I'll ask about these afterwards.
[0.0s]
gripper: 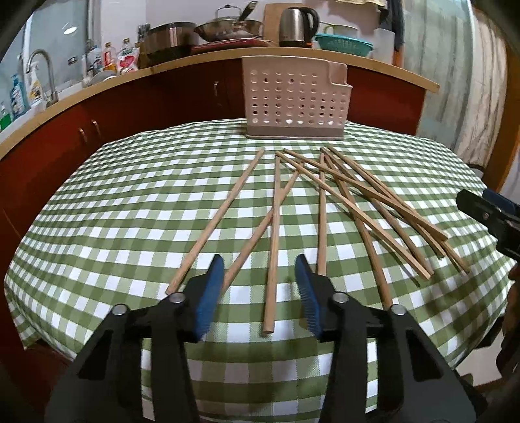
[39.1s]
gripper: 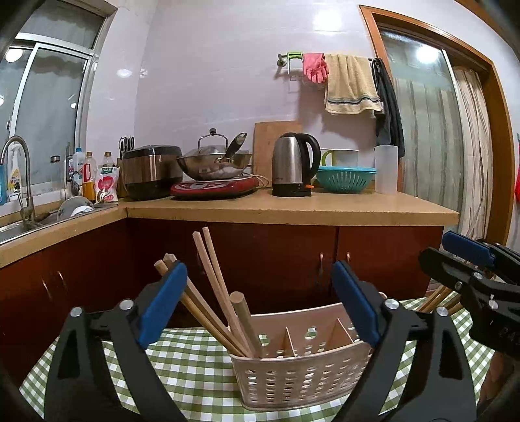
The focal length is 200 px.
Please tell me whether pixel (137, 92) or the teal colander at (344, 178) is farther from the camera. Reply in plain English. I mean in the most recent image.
Of pixel (137, 92) and the teal colander at (344, 178), the more remote from the camera is pixel (137, 92).

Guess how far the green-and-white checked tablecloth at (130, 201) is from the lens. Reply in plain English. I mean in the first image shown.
The green-and-white checked tablecloth at (130, 201) is at a depth of 21 cm.

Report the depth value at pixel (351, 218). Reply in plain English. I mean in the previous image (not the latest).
Looking through the camera, pixel (351, 218) is about 19 cm away.

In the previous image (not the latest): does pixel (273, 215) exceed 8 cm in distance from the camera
Yes

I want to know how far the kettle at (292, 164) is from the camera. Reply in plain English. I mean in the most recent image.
The kettle at (292, 164) sits 68 cm from the camera.

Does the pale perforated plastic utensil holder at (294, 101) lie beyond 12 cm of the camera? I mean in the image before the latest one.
Yes

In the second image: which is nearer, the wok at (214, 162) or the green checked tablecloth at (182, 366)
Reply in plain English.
Between the wok at (214, 162) and the green checked tablecloth at (182, 366), the lens is nearest to the green checked tablecloth.

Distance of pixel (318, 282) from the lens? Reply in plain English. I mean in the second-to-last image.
The camera sees pixel (318, 282) at a depth of 9 cm.

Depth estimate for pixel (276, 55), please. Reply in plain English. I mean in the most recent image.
The range from the camera to pixel (276, 55) is 92 cm.

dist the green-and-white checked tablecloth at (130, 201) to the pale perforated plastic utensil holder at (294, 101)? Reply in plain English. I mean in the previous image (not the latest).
The pale perforated plastic utensil holder at (294, 101) lies at a distance from the green-and-white checked tablecloth at (130, 201) of about 28 cm.

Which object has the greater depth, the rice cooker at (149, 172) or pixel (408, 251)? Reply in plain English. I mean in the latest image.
Seen from the camera, of the rice cooker at (149, 172) and pixel (408, 251) the further one is the rice cooker at (149, 172).

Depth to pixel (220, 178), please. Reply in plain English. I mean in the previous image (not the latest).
In camera coordinates, pixel (220, 178) has a depth of 24 cm.

